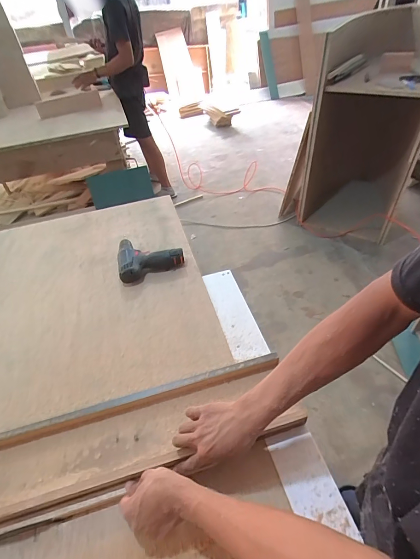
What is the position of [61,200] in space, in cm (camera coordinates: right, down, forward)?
(-121.2, -64.6, 255.7)

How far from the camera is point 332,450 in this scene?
1.242m

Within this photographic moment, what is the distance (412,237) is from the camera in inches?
77.96

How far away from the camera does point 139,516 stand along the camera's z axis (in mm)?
448

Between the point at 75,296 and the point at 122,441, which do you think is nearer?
the point at 122,441

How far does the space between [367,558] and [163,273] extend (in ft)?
2.399

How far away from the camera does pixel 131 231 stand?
1041 millimetres

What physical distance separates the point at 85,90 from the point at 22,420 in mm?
2023

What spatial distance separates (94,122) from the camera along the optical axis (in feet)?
5.919

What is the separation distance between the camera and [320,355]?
428 millimetres

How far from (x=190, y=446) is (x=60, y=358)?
40.1cm

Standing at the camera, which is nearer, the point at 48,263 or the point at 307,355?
the point at 307,355

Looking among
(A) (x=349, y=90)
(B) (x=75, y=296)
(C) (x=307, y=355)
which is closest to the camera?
(C) (x=307, y=355)

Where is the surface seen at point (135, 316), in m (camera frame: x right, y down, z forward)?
(-0.192, 0.095, 0.806)

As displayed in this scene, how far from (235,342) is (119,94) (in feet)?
6.793

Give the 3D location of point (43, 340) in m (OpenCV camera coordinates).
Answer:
(-0.416, 0.153, 0.783)

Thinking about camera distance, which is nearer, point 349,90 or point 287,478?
point 287,478

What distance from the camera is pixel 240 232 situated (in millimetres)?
2256

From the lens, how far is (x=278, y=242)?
2156 millimetres

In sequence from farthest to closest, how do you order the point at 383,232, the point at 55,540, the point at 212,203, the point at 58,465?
the point at 212,203 → the point at 383,232 → the point at 58,465 → the point at 55,540

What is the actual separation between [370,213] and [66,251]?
1.895 meters

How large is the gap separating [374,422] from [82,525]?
122.6cm

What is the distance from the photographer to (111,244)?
3.267ft
